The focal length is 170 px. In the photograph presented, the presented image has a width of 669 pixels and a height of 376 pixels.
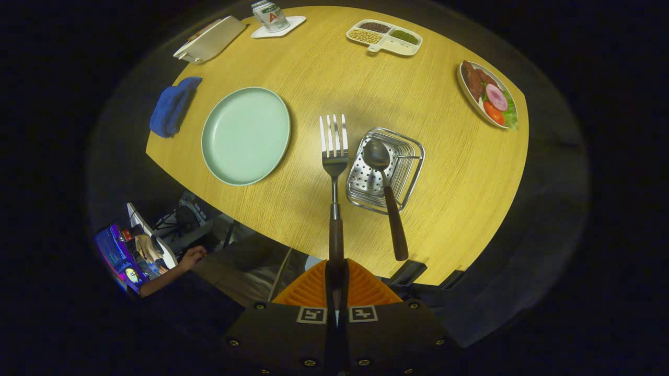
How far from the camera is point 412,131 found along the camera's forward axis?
10.16 inches

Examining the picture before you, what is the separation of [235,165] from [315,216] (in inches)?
7.69

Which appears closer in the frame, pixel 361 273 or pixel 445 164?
pixel 361 273

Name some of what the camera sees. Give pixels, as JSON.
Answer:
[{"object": "holder", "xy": [410, 156]}, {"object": "fork", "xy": [334, 156]}]

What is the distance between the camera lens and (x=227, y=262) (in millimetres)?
344

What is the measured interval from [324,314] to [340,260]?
0.221 ft

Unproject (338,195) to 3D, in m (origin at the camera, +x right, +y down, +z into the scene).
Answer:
(0.000, 0.001, 0.297)

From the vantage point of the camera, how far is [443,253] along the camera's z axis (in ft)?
1.002

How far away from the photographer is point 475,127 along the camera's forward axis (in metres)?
0.238

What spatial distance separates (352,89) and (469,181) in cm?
29.8

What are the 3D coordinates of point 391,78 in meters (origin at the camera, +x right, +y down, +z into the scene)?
(0.097, -0.248, 0.236)

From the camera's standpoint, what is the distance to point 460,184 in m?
0.270

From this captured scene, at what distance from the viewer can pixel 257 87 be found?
0.225 metres

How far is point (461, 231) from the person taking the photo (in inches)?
11.46

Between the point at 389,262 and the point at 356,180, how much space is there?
0.678 feet

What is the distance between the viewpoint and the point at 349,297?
0.273 feet

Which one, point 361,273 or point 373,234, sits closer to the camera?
point 361,273

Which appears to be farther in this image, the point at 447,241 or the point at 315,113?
the point at 447,241
